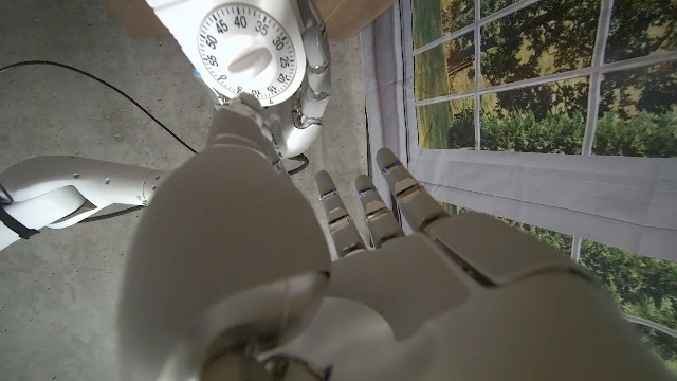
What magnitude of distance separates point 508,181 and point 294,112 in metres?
0.525

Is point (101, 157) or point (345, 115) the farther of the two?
point (345, 115)

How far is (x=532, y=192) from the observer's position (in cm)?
49.9

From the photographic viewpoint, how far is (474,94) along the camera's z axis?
1.819ft

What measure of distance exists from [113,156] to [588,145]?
3.875ft

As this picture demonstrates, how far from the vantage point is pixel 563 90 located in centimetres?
41.6

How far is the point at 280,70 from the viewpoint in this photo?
0.159 metres

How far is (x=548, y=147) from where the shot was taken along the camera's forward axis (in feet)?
1.498

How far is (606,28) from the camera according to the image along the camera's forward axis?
357 mm

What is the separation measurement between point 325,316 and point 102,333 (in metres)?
1.185

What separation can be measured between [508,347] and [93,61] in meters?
1.043

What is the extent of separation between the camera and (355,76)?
98.3cm

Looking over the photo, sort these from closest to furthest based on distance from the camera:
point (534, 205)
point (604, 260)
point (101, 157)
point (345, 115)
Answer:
point (604, 260) → point (534, 205) → point (101, 157) → point (345, 115)

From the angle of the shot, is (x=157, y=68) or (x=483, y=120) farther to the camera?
(x=157, y=68)

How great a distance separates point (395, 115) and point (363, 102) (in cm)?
25.4

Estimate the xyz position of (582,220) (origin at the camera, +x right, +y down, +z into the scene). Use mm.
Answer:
(463, 42, 440)

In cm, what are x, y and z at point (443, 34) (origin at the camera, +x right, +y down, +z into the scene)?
(27.4, -36.8, 58.7)

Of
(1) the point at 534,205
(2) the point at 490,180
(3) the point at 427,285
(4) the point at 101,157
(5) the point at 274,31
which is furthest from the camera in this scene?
(4) the point at 101,157

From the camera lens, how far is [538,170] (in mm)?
480

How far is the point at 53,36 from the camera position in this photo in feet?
2.118

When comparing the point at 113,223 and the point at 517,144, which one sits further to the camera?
the point at 113,223

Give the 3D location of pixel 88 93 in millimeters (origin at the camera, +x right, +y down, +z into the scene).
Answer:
(-720, -276, 697)

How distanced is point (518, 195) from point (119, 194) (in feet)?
2.574
